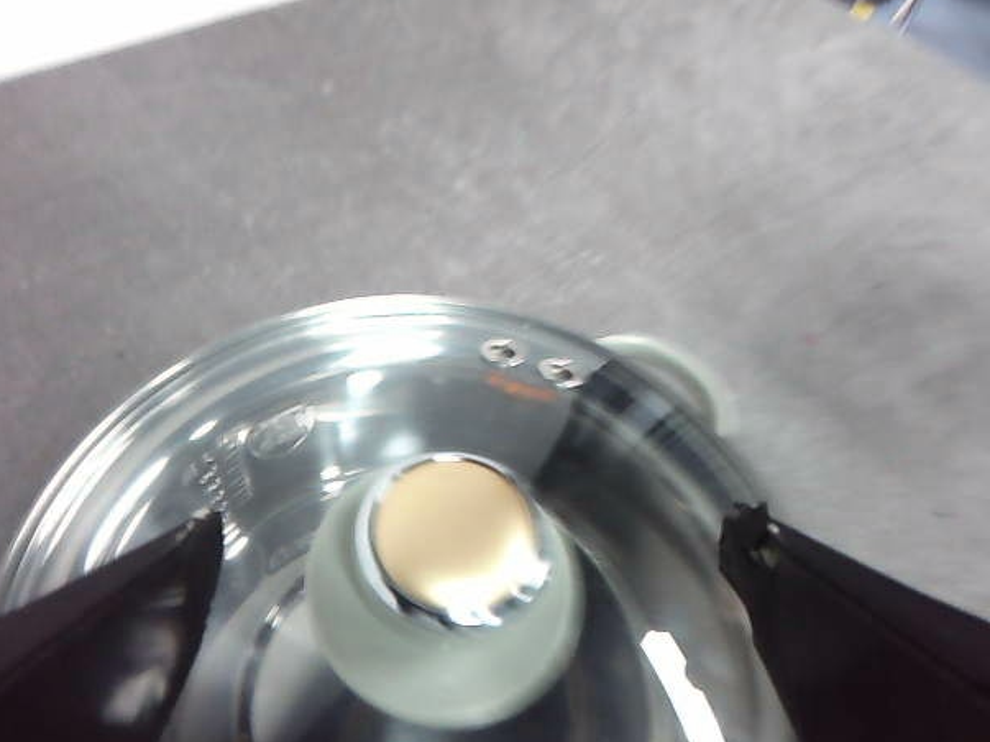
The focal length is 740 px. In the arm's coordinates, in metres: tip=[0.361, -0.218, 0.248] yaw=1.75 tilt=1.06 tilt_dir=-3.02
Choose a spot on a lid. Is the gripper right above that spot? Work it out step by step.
Lid: pixel (473, 511)
Spot straight below the gripper: (456, 636)
Offset right in the picture: about 0.004 m
Offset up in the picture: about 0.029 m
Picture right, in the arm's axes = (cos(yaw), sin(yaw)) = (cos(1.75), sin(1.75)) = (-0.178, 0.984)
Picture up, in the arm's axes = (-sin(yaw), cos(yaw)) = (-0.984, -0.178)
Move = offset right * picture right + offset up * picture up = 0.004 * (-0.178, 0.984) + 0.029 * (-0.984, -0.178) = (-0.029, -0.001) m
Target = tip + move = (0.361, -0.218) + (-0.029, -0.001) = (0.332, -0.219) m
Distance to move = sqrt((-0.029)^2 + (-0.001)^2) = 0.029 m
Lined up (within 0.02 m)? 0.029 >= 0.02, so no
